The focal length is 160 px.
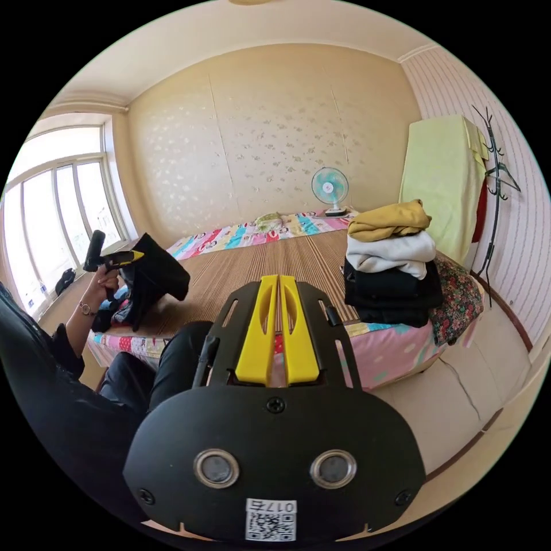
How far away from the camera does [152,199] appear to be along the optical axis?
1559mm

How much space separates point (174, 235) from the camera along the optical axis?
1.84 m

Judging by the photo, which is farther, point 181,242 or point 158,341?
point 181,242

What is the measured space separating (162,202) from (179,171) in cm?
46.4

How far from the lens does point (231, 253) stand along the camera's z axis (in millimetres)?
1091

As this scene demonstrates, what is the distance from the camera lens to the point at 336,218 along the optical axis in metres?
1.36

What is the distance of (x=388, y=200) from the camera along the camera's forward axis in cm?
149.9

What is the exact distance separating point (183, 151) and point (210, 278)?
163.9 cm

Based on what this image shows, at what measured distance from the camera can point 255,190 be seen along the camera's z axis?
61.02 inches

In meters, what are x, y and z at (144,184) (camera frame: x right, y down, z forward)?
(-1.710, -1.253, 1.437)

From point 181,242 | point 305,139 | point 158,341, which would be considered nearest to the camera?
point 158,341

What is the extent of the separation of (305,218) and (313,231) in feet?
1.27

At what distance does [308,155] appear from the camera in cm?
132.4

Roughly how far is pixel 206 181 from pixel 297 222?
1.12 meters

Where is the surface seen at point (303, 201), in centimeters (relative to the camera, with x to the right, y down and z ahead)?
(28.6, -85.7, 160.2)

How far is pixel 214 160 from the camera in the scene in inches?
53.68

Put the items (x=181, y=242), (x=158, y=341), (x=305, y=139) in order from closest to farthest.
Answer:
1. (x=158, y=341)
2. (x=305, y=139)
3. (x=181, y=242)

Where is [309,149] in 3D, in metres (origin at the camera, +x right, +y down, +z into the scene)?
(0.330, -1.324, 1.286)

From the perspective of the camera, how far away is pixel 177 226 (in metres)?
1.78

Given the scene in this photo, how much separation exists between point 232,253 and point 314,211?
1.08 metres

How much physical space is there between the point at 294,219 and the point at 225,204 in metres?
0.79

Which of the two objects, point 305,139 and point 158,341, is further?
point 305,139
